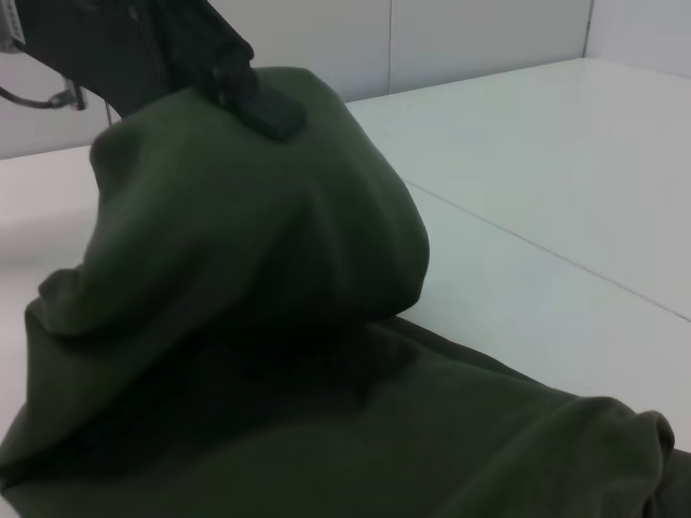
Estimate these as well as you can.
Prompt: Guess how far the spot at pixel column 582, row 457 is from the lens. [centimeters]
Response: roughly 29.1 cm

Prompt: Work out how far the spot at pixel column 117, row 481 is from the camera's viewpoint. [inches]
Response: roughly 11.7 in

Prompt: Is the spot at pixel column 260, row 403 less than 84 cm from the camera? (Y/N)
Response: Y

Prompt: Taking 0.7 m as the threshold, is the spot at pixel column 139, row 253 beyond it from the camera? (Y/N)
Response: N

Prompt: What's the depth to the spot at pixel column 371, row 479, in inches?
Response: roughly 11.7 in

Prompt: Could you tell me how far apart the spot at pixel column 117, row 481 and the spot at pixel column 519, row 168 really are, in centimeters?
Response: roughly 49.2 cm

